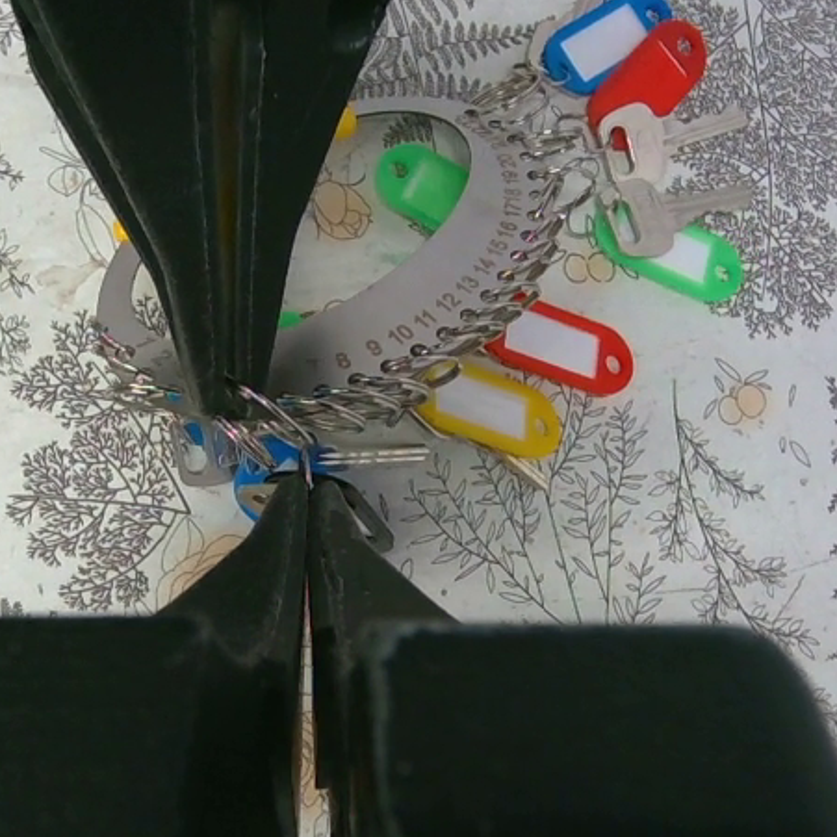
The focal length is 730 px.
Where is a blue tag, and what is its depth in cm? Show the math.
Position in the image: (579, 56)
Edges: (584, 14), (625, 57)
Apparent span = sqrt((625 - 584)^2 + (57 - 14)^2) = 59 px
Physical span: about 1.8 cm
Depth = focal length * physical span / apparent span = 730 * 1.8 / 59 = 22.3 cm
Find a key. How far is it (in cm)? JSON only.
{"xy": [637, 140], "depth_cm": 21.2}
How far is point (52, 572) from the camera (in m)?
0.19
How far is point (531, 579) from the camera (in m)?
0.20
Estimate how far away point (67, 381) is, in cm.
19.7
